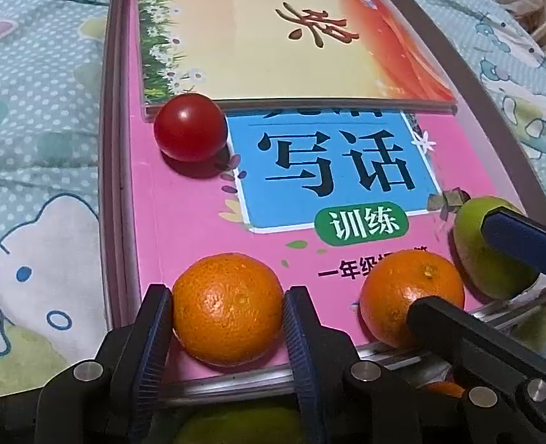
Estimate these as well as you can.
Report the depth value at the spot at [409, 183]. I need it in inches. Reply in plain English.
8.0 inches, roughly.
Report the depth value at the spot at [299, 212]. I need it in inches. Reply in plain English.
6.9 inches, roughly.
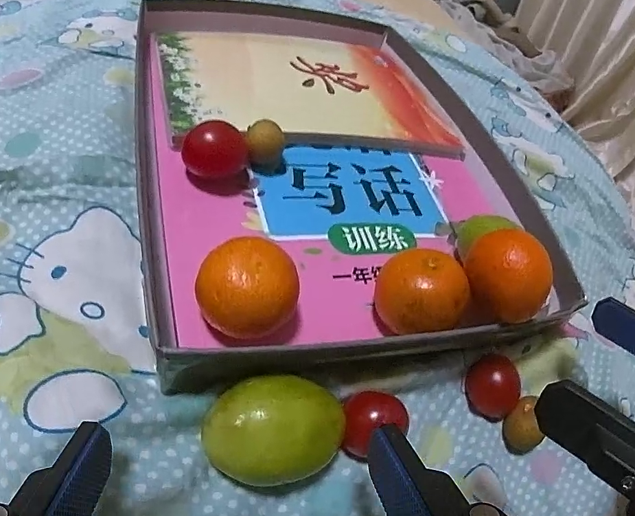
Report the depth value at the spot at [138, 380]. I need it in inches. Reply in plain English.
5.4 inches, roughly.
Report the depth value at the spot at [185, 142]. I need it in inches. Reply in plain English.
7.5 inches, roughly.
